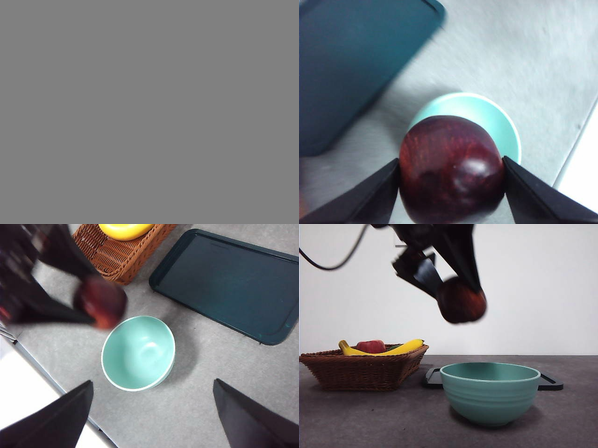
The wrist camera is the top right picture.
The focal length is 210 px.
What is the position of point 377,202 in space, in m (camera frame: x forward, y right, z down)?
(0.091, -0.032, 0.039)

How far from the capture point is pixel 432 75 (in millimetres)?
291

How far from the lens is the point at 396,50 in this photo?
0.288 m

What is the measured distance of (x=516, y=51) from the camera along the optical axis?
323 millimetres

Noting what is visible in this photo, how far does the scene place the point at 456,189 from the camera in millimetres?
101

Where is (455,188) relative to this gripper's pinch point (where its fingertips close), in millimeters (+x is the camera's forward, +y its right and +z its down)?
(-23, 1, 7)

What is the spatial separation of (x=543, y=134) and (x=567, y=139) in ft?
0.120

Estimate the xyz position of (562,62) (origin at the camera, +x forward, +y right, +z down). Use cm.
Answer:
(33.2, 17.3, -7.7)

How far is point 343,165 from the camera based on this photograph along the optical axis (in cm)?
24.7

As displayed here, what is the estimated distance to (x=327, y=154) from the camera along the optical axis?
9.72 inches

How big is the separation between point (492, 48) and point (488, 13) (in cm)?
5.9

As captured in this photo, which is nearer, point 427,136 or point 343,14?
point 427,136

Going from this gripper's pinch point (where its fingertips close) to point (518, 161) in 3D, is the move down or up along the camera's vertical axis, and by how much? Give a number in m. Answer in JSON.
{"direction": "down", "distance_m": 0.023}

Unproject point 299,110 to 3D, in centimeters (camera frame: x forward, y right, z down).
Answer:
(25.0, -17.9, -0.2)

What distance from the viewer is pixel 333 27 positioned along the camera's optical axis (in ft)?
0.926

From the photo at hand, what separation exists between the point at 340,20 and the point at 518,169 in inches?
11.74

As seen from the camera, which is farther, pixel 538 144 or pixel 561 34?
pixel 561 34

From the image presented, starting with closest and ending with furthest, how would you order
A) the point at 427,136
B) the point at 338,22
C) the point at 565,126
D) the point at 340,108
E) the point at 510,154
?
the point at 427,136, the point at 510,154, the point at 340,108, the point at 338,22, the point at 565,126

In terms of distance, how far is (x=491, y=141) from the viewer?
0.121 metres

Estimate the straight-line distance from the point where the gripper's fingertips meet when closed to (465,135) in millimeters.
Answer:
21

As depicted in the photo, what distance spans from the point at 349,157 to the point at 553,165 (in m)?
0.261

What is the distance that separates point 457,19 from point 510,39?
85mm

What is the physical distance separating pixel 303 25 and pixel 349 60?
0.077m

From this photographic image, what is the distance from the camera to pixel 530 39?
33.2 cm

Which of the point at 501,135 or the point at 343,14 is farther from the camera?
the point at 343,14

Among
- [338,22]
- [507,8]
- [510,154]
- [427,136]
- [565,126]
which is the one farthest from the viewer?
[507,8]

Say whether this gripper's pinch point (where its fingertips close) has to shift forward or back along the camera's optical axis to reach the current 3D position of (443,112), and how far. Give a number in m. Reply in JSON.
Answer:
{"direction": "forward", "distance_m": 0.141}
